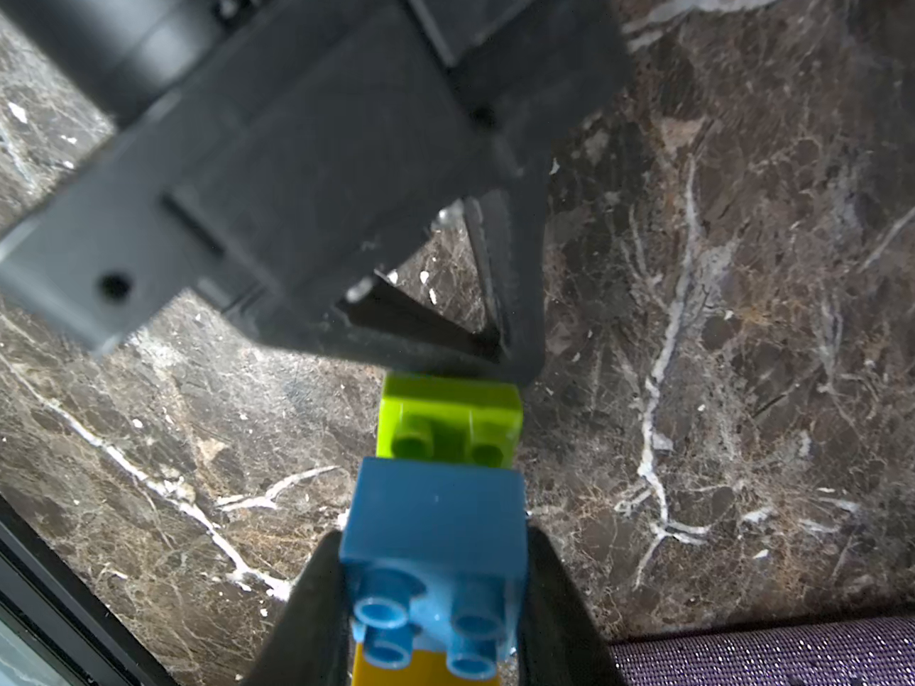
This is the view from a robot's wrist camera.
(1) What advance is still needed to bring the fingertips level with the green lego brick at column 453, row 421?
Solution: 1.8cm
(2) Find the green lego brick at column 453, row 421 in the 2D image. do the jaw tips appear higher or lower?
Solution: lower
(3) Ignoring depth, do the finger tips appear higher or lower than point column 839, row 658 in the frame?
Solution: higher
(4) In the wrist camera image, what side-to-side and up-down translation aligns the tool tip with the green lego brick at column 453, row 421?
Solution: right by 0.5cm, then up by 1.5cm
